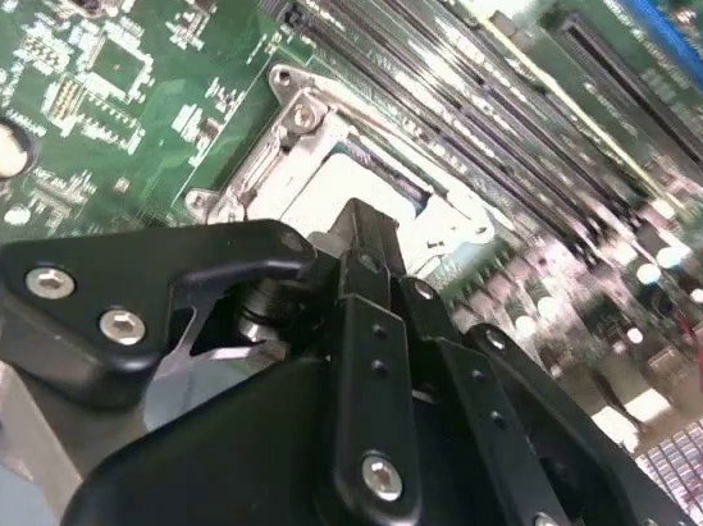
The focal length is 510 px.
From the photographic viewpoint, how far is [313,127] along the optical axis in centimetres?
17.3

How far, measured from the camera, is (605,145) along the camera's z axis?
0.187 meters

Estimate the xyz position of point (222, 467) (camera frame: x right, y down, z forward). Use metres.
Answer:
(-0.016, 0.026, 0.064)

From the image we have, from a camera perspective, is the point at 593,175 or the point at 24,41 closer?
the point at 24,41

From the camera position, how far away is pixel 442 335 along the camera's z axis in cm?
11.4

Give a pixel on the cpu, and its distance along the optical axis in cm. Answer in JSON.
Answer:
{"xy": [343, 183], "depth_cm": 18.3}

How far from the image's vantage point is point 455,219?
198mm

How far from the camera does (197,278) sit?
90 mm

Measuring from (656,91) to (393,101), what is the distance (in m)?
0.092

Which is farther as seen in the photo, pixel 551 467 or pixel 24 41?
pixel 24 41

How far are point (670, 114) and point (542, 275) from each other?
0.250 feet

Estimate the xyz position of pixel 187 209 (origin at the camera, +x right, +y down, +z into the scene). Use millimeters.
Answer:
(-63, -21, 192)

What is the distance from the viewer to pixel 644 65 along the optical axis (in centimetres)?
17.4

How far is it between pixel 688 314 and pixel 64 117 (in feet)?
0.855

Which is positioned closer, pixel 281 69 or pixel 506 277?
pixel 281 69

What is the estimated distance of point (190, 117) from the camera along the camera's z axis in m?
0.174

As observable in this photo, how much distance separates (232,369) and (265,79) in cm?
13.4

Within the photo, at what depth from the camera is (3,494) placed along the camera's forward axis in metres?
0.277
